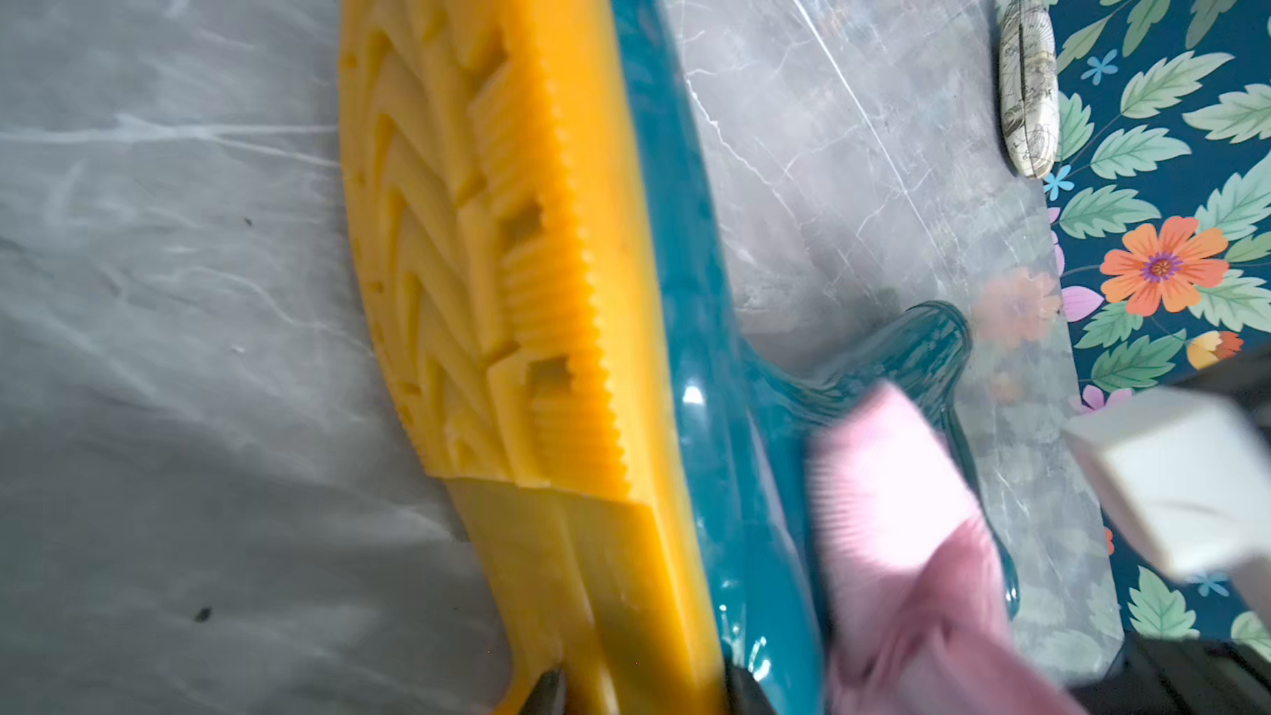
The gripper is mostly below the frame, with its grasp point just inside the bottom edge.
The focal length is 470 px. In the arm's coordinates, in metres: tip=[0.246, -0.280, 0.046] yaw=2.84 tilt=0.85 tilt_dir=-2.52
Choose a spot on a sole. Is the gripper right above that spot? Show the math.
Sole: pixel (488, 142)
Spot straight below the gripper: (654, 691)
Offset right in the picture ~ -0.045 m
Offset up in the picture ~ 0.077 m
Picture right, in the arm's axes = (cos(yaw), sin(yaw)) = (cos(2.84), sin(2.84)) = (-0.955, 0.297)
Picture up, in the arm's axes = (-sin(yaw), cos(yaw)) = (-0.297, -0.955)
Move = offset right * picture right + offset up * picture up = -0.045 * (-0.955, 0.297) + 0.077 * (-0.297, -0.955) = (0.020, -0.087) m
Target = tip + move = (0.246, -0.280) + (0.020, -0.087) = (0.266, -0.367) m
Length of the move = sqrt(0.020**2 + (-0.087)**2) = 0.089 m
Lined up (within 0.02 m)? 0.089 >= 0.02, so no
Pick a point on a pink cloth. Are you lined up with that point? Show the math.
Pink cloth: pixel (907, 562)
Spot straight below the gripper: (654, 691)
Offset right in the picture ~ 0.084 m
Offset up in the picture ~ 0.019 m
Picture right, in the arm's axes = (cos(yaw), sin(yaw)) = (cos(2.84), sin(2.84)) = (-0.955, 0.297)
Picture up, in the arm's axes = (-sin(yaw), cos(yaw)) = (-0.297, -0.955)
Move = offset right * picture right + offset up * picture up = 0.084 * (-0.955, 0.297) + 0.019 * (-0.297, -0.955) = (-0.086, 0.007) m
Target = tip + move = (0.246, -0.280) + (-0.086, 0.007) = (0.160, -0.273) m
Length of the move = sqrt((-0.086)**2 + 0.007**2) = 0.086 m
Lined up (within 0.02 m)? 0.086 >= 0.02, so no
